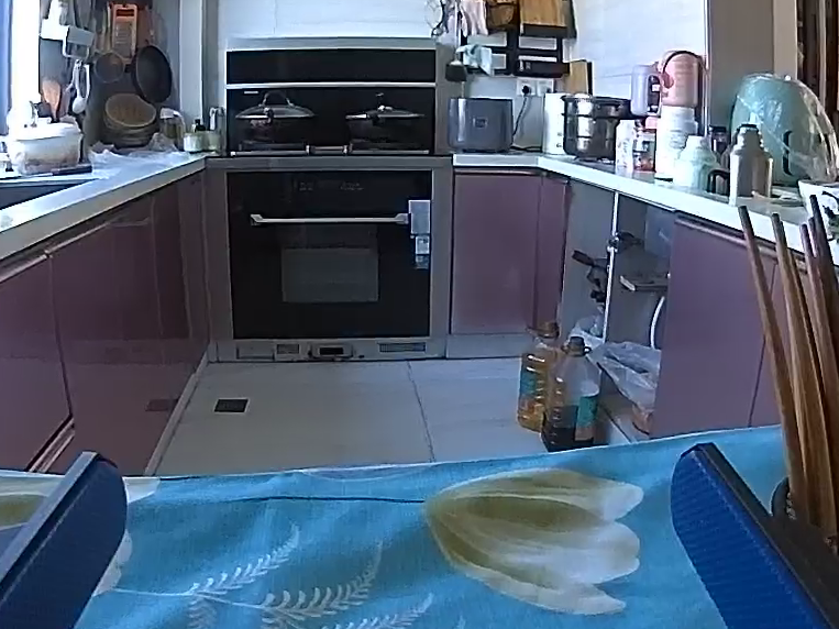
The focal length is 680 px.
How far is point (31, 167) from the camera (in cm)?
185.5
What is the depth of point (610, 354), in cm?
183.9
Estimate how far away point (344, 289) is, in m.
2.57
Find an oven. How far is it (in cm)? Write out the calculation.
Pixel: (331, 257)
Edges: (228, 260), (444, 260)
Apparent size = 444 - 228 = 216 px
Real size ≈ 81.4 cm
Distance = focal length × real size / apparent size = 680 × 81.4 / 216 = 256.3 cm
